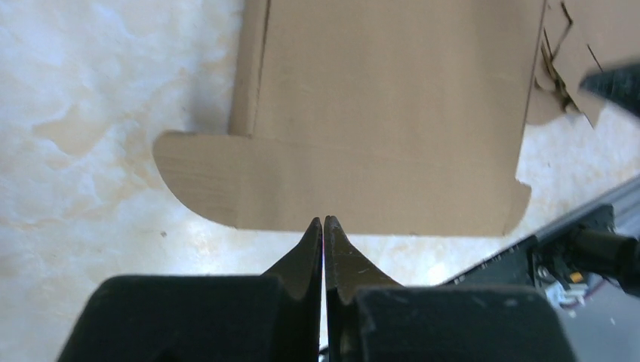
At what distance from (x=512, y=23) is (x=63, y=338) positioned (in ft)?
1.398

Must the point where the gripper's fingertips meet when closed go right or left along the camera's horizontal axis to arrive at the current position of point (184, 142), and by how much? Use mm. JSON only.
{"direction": "left", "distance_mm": 82}

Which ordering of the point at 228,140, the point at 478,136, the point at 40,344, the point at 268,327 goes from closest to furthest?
1. the point at 268,327
2. the point at 228,140
3. the point at 40,344
4. the point at 478,136

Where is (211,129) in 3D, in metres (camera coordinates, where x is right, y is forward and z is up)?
(-0.086, 0.246, 0.039)

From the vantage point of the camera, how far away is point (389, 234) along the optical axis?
25.3 cm

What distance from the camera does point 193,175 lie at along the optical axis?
19.2 centimetres

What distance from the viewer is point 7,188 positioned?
19.9 centimetres

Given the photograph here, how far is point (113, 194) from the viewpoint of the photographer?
8.80 inches

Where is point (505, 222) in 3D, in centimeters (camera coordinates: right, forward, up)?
(17.5, 31.5, -4.0)

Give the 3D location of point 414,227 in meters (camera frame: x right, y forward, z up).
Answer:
(0.072, 0.264, -0.037)

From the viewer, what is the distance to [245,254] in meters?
0.269

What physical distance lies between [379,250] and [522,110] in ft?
0.619

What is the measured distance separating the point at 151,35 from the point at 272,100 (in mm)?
102

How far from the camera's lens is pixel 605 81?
0.236m

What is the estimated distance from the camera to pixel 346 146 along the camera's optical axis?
22.7cm

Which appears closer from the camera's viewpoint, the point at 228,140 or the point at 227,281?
the point at 227,281

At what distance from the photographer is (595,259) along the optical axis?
1.398 feet

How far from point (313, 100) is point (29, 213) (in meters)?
0.195

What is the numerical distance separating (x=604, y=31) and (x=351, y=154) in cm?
42.6

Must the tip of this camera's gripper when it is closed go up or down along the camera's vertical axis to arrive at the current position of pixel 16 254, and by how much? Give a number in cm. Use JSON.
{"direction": "down", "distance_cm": 2.7}

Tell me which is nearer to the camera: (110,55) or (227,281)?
(227,281)

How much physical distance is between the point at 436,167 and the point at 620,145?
0.452 m

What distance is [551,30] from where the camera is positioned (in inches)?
14.82

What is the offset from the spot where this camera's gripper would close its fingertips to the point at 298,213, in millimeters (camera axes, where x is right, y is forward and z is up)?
(-18, 70, -2)

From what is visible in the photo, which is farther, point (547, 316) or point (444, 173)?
point (444, 173)

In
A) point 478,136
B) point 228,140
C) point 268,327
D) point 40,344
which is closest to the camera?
point 268,327

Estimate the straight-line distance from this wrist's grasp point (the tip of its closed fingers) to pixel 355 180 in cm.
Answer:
9.0
